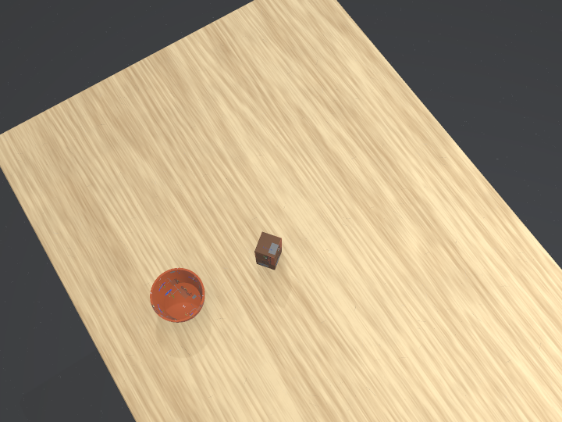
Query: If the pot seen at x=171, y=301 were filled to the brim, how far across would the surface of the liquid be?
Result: 10 centimetres
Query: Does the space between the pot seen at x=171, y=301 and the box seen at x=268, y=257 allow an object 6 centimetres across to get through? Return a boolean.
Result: true
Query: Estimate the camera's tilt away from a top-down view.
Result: 20°
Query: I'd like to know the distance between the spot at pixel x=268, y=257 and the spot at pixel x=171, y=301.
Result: 22 centimetres
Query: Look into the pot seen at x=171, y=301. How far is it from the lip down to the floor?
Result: 6 centimetres
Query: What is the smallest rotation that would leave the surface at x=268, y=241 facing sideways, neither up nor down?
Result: 90°
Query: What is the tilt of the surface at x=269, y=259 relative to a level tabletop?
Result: 89°
